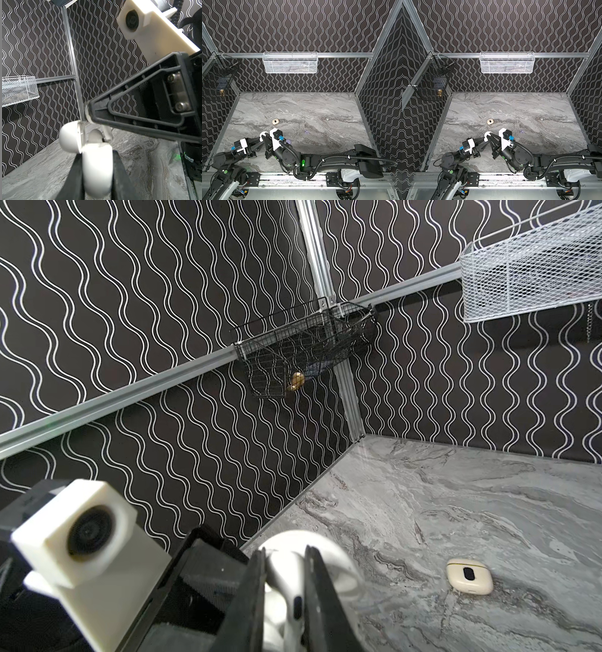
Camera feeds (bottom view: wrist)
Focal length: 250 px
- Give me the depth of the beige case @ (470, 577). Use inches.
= 14.9
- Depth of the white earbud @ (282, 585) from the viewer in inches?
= 3.0
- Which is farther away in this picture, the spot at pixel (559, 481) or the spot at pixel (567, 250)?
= spot at pixel (559, 481)
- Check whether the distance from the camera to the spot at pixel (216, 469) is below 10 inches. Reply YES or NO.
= NO
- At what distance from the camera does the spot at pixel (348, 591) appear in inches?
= 4.0
